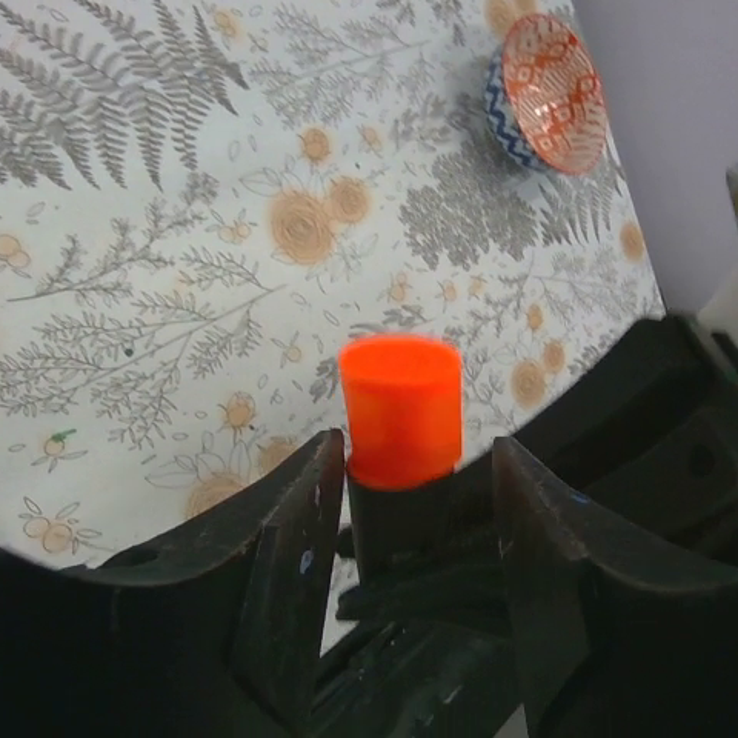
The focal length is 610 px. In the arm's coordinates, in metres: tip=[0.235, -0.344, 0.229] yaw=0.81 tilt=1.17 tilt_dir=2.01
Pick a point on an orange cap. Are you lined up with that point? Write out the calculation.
Orange cap: at (400, 380)
Going straight down, the gripper lands at: (416, 447)
Error right in the image: about -0.019 m
Error up in the image: about 0.012 m
Image right, in the arm's axes = (cos(yaw), sin(yaw)) = (cos(0.81), sin(0.81)) = (0.689, 0.724)
Image up, in the arm's axes = (-sin(yaw), cos(yaw)) = (-0.724, 0.689)
Move = error right * image right + error up * image up = -0.019 * (0.689, 0.724) + 0.012 * (-0.724, 0.689) = (-0.022, -0.005) m
New position = tip + move = (0.235, -0.344) + (-0.022, -0.005) = (0.213, -0.349) m
Distance to move = sqrt((-0.022)^2 + (-0.005)^2) = 0.023 m
Lined up (within 0.02 m)? 0.023 >= 0.02, so no
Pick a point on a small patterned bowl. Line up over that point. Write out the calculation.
Small patterned bowl: at (545, 100)
Going straight down, the gripper lands at: (416, 447)
Error right in the image: about 0.272 m
Error up in the image: about 0.294 m
Image right, in the arm's axes = (cos(yaw), sin(yaw)) = (cos(0.81), sin(0.81)) = (0.689, 0.724)
Image up, in the arm's axes = (-sin(yaw), cos(yaw)) = (-0.724, 0.689)
Move = error right * image right + error up * image up = 0.272 * (0.689, 0.724) + 0.294 * (-0.724, 0.689) = (-0.025, 0.399) m
New position = tip + move = (0.235, -0.344) + (-0.025, 0.399) = (0.210, 0.055) m
Distance to move = sqrt((-0.025)^2 + 0.399^2) = 0.400 m
Already lined up (within 0.02 m)? 0.400 >= 0.02, so no
